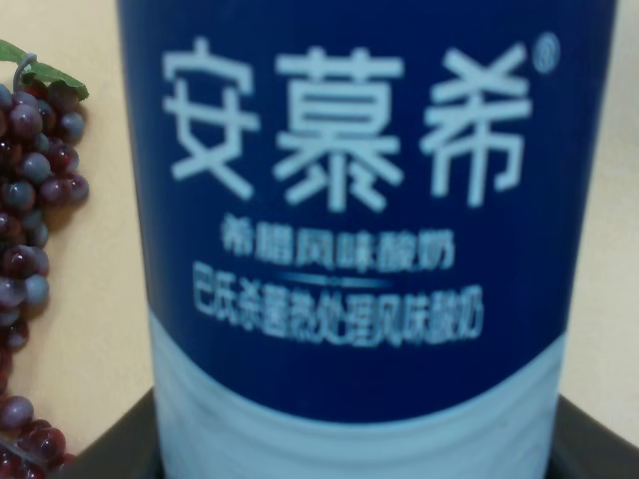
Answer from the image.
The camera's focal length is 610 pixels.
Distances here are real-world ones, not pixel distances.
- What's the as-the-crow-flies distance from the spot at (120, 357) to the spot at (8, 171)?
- Roughly 125 mm in a straight line.
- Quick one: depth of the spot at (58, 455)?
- It's about 347 mm away.
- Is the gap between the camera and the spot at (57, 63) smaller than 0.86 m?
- yes
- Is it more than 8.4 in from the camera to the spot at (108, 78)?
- yes
